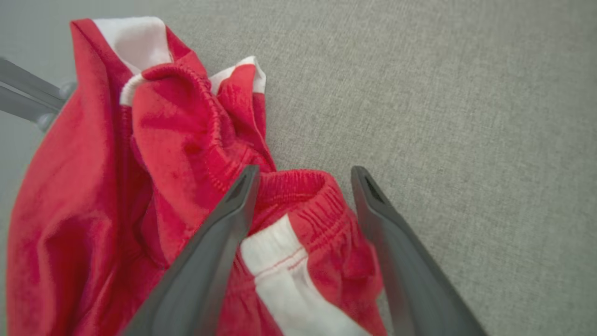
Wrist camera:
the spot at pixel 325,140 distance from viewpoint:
13.9 cm
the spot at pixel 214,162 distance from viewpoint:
10.0 cm
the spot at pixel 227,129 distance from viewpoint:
11.4 cm
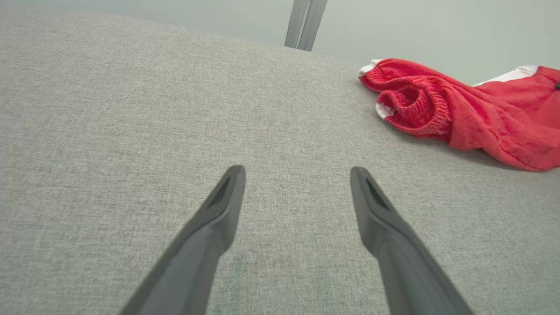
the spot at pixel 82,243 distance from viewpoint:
13.4 cm
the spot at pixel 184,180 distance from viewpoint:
17.2 cm
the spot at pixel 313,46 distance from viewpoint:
69.9 cm
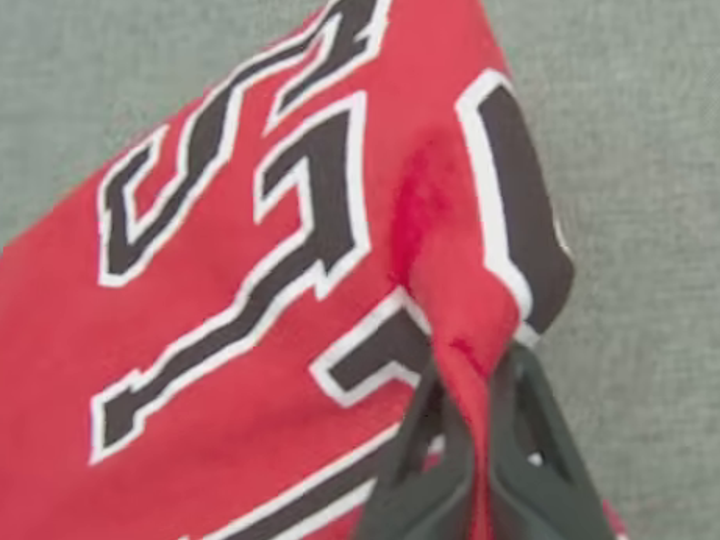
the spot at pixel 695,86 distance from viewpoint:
17.9 cm
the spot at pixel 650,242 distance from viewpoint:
16.3 cm
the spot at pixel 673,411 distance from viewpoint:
14.7 cm
